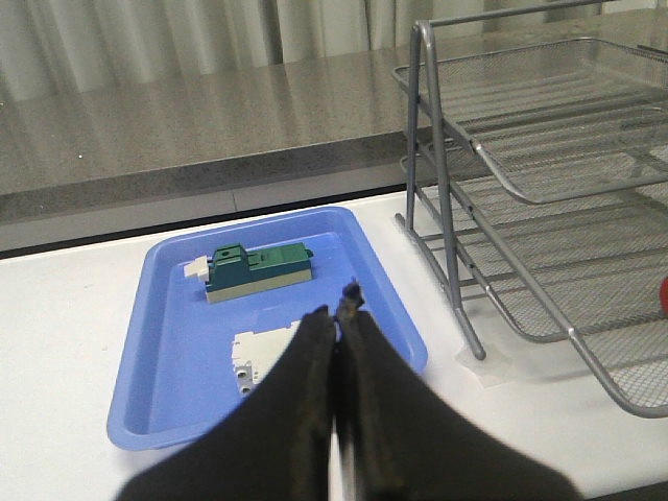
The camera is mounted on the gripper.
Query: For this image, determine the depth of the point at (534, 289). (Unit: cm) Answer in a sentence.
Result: The range from the camera to the point at (534, 289) is 32.1 cm.
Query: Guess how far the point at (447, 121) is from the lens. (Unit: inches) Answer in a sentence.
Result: The point at (447, 121) is at a depth of 17.1 in.
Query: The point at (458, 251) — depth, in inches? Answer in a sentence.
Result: The point at (458, 251) is at a depth of 18.7 in.
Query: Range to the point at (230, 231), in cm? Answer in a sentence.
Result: The distance between the lens and the point at (230, 231) is 65.5 cm.
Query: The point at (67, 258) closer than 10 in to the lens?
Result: nope
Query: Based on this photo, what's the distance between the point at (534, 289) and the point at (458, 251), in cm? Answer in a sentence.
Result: The 3D distance between the point at (534, 289) and the point at (458, 251) comes to 15.5 cm.
